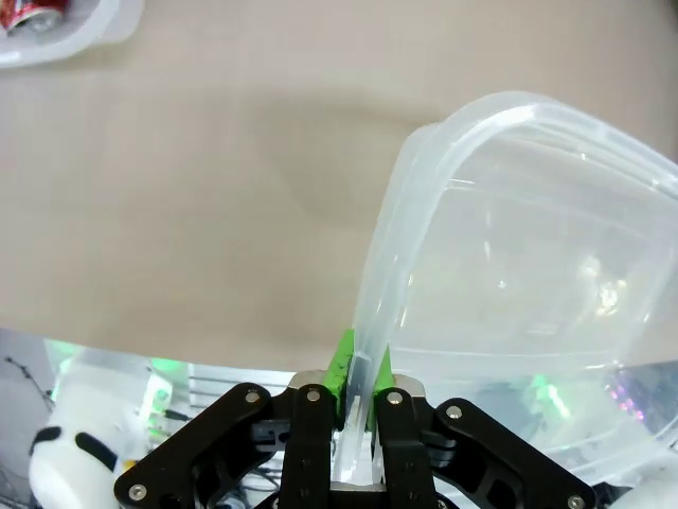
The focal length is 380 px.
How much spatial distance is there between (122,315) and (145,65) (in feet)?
0.731

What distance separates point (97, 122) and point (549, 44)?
0.398 m

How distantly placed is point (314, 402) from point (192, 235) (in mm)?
234

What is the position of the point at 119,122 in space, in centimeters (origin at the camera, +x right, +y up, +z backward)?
(-17.4, 10.9, -25.6)

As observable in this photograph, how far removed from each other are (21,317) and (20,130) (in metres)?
0.193

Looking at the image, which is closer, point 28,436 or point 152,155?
point 152,155

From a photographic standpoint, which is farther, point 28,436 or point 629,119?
point 28,436

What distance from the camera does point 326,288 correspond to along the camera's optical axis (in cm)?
34.0

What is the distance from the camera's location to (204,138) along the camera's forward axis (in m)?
0.274

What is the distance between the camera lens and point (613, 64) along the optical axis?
0.290 meters

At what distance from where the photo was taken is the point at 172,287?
0.317 meters

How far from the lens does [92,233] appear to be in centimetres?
28.6

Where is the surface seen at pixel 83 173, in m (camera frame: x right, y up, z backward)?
(-0.213, 0.072, -0.265)

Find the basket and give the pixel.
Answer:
(509, 212)

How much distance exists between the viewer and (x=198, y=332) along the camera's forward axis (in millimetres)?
338

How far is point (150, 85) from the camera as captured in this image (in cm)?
25.0

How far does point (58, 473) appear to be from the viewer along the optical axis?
0.272 m

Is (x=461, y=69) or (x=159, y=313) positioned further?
(x=159, y=313)
